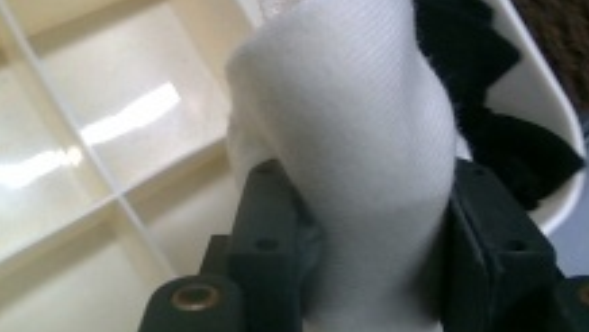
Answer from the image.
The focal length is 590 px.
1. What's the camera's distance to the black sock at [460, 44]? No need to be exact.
Around 14 centimetres.
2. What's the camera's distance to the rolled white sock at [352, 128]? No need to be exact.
Around 8 centimetres.
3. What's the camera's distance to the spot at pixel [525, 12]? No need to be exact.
Around 24 centimetres.
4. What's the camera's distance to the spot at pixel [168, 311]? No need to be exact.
Around 7 centimetres.
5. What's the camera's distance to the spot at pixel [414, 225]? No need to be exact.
Around 9 centimetres.
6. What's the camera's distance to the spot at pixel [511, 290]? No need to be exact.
Around 7 centimetres.
